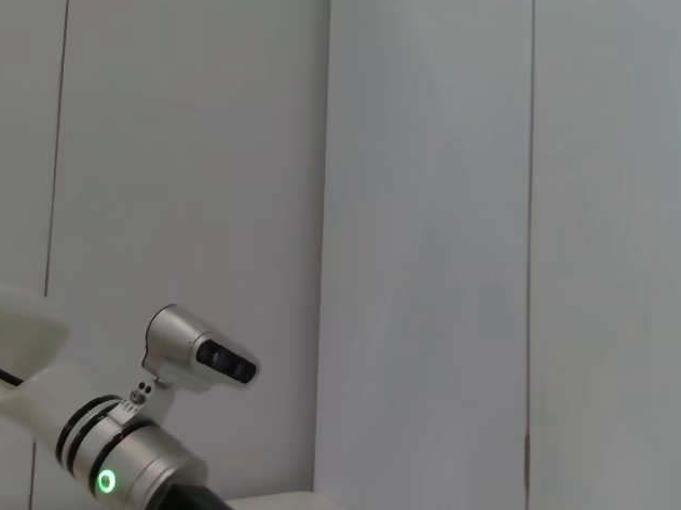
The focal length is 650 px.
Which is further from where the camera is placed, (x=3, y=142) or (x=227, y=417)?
(x=227, y=417)

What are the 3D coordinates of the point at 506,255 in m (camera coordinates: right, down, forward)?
(0.171, 0.000, 0.673)

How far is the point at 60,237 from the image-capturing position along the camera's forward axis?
80.1 cm

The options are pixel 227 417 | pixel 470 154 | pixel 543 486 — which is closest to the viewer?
pixel 543 486

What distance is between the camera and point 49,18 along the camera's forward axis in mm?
795

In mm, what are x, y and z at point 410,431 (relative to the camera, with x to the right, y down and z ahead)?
(84, 211, 780)

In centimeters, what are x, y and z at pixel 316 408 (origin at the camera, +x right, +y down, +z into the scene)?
(-3.5, 22.8, 97.4)

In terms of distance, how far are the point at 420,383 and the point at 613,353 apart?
260 mm

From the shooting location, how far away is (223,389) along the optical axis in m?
0.907

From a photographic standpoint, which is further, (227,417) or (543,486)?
(227,417)

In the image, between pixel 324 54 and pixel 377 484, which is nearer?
pixel 377 484

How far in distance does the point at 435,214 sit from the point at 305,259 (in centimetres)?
26.5

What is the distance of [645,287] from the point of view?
0.542m

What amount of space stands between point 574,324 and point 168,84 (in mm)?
591

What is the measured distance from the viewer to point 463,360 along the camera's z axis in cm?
71.5

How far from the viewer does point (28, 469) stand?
78.4cm

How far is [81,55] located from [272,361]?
1.555ft

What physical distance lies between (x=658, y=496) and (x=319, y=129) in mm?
662

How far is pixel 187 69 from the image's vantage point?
2.890ft

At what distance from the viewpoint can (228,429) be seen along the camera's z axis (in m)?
0.909

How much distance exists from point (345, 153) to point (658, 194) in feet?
1.591

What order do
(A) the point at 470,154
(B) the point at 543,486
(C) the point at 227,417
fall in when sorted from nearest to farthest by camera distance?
(B) the point at 543,486
(A) the point at 470,154
(C) the point at 227,417

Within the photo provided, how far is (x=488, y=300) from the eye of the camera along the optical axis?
2.265 ft
